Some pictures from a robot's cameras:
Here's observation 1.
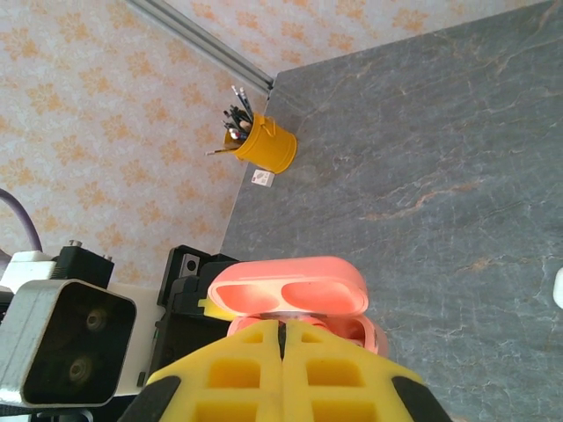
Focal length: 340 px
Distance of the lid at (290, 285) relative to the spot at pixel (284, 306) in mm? 9
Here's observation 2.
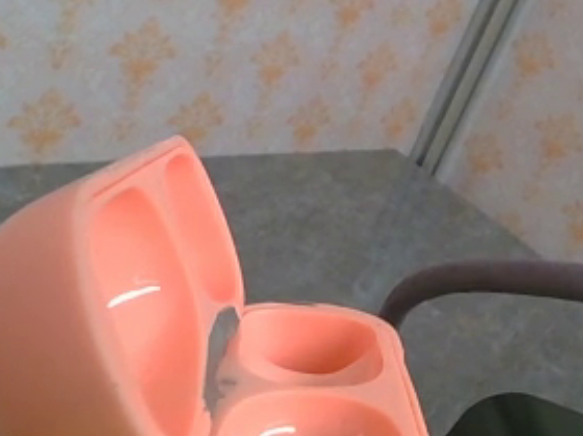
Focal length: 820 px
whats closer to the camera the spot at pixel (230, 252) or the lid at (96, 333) lid at (96, 333)
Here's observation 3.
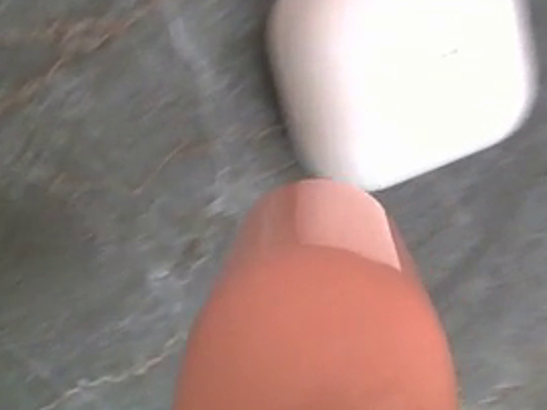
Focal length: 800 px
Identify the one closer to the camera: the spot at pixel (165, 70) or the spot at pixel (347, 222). spot at pixel (347, 222)
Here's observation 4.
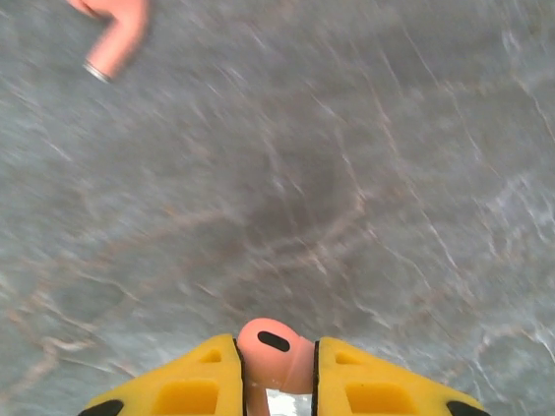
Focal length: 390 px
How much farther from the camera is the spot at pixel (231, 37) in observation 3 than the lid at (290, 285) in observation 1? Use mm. 33
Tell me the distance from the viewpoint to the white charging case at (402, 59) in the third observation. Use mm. 149
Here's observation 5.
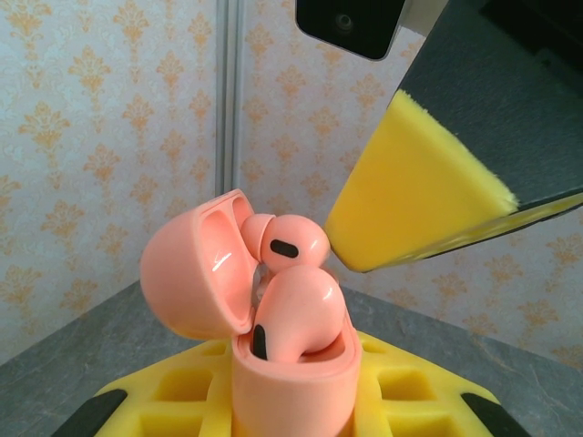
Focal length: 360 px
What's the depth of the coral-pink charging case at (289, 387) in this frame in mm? 51
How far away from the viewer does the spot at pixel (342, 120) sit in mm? 629
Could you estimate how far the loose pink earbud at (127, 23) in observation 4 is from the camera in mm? 109
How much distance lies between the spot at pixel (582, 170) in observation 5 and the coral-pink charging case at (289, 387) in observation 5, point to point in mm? 71
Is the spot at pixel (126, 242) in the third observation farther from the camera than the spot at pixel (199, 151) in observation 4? yep
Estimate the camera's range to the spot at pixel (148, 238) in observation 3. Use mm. 142
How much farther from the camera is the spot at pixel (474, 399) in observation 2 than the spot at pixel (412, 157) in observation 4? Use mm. 447
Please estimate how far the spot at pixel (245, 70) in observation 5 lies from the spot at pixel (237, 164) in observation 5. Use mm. 185
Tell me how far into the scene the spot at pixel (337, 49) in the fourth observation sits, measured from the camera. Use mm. 114
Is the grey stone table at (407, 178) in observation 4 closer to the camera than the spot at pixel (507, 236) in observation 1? yep
